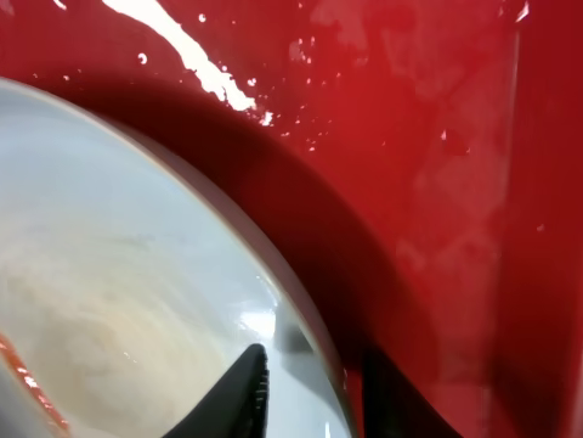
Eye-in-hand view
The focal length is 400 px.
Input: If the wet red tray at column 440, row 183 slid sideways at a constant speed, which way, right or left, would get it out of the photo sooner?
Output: right
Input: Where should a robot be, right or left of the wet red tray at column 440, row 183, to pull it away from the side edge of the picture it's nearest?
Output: left
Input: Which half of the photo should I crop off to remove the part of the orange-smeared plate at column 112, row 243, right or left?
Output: left
